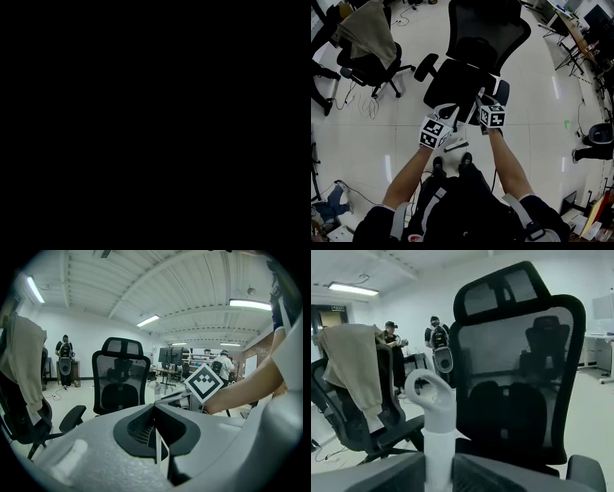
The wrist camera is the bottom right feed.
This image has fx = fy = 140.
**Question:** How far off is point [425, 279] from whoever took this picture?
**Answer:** 122.3in.

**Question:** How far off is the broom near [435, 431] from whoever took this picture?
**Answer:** 3.7in.

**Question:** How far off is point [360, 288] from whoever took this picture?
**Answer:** 87.9in.

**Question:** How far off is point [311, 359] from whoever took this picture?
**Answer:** 80.0in.

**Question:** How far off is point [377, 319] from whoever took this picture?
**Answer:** 138.9in.

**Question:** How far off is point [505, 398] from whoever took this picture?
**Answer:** 20.6in.

